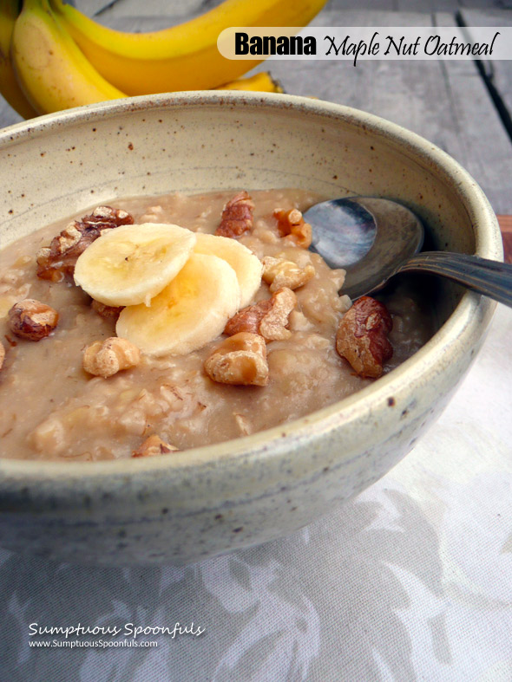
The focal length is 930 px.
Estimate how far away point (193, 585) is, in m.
0.230
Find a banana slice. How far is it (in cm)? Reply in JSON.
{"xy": [185, 309], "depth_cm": 25.5}
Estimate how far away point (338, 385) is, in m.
0.240
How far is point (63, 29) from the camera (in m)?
0.368
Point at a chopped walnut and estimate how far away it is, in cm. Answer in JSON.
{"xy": [77, 242], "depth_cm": 28.4}
